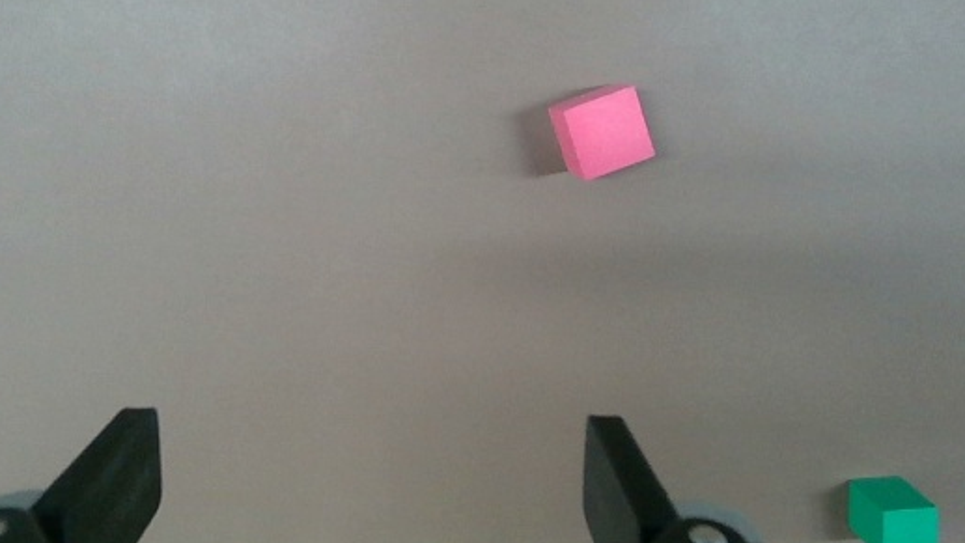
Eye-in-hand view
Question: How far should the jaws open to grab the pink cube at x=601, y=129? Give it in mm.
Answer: Looks like 68 mm.

